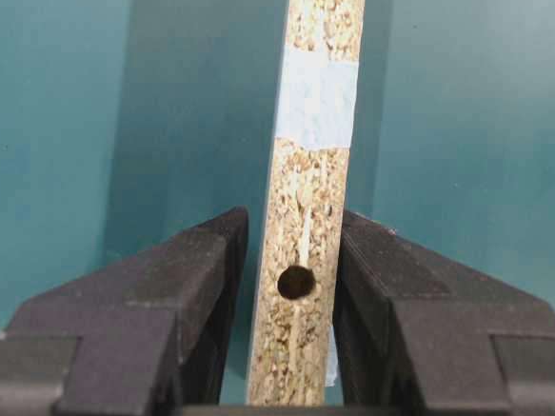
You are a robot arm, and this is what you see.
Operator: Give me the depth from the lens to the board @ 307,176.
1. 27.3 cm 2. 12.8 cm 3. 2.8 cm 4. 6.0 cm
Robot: 2.
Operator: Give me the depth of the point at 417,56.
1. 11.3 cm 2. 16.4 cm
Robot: 2.
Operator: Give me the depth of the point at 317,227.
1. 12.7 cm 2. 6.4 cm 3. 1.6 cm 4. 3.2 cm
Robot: 1.
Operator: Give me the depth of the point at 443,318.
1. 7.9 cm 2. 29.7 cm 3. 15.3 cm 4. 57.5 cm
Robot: 1.
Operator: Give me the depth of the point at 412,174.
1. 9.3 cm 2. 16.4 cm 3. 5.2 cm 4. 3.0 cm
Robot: 2.
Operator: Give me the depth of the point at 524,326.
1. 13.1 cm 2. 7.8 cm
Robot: 2.
